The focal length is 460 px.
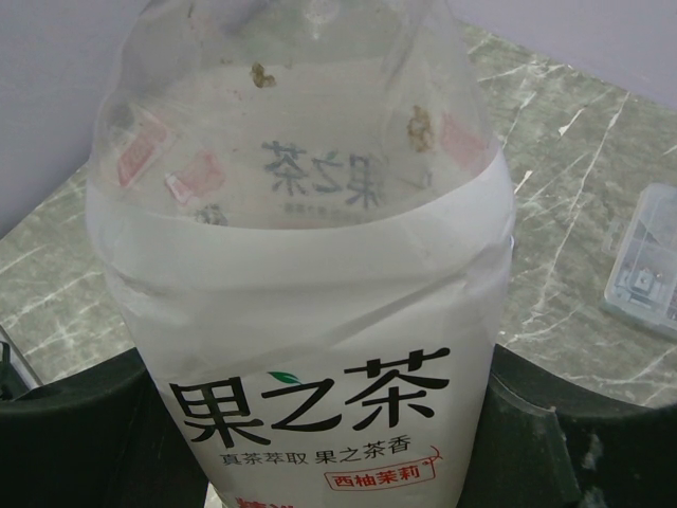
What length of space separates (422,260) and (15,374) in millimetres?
628

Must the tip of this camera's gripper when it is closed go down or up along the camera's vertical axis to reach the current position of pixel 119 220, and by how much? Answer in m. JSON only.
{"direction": "up", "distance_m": 0.023}

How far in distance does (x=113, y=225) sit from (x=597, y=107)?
0.607m

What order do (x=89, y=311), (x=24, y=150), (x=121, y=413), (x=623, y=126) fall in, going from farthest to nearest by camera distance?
1. (x=24, y=150)
2. (x=89, y=311)
3. (x=623, y=126)
4. (x=121, y=413)

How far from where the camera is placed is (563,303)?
1.491 feet

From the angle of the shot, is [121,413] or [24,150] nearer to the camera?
[121,413]

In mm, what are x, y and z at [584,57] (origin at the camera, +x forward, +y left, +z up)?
(550, -302, 240)

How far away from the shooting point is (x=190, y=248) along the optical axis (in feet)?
0.211

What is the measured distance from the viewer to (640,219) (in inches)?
17.11

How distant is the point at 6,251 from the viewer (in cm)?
62.4

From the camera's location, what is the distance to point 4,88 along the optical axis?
0.562 meters

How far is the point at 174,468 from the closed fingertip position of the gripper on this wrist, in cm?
6.9

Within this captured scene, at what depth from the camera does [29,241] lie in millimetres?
623

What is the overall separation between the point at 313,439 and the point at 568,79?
618mm

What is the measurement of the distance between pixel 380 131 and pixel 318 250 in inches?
0.79

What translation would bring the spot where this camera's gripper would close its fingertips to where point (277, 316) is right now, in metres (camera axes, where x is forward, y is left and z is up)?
(-0.083, 0.006, 0.009)

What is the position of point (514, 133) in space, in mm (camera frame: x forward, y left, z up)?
(545, -212, 144)

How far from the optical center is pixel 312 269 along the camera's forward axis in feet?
0.209

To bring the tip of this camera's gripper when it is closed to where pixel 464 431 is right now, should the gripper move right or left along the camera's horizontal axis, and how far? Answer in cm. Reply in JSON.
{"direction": "right", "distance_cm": 2.5}

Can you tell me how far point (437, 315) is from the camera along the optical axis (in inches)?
2.70

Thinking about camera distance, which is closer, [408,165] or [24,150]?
[408,165]

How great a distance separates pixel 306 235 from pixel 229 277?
0.012m

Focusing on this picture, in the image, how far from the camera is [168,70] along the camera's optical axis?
73 millimetres

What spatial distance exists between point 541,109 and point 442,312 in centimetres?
56.7

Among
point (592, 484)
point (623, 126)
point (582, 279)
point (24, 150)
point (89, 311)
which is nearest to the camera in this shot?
point (592, 484)

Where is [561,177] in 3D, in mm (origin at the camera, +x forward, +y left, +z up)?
(511, -252, 87)

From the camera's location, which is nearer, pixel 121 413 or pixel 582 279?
pixel 121 413
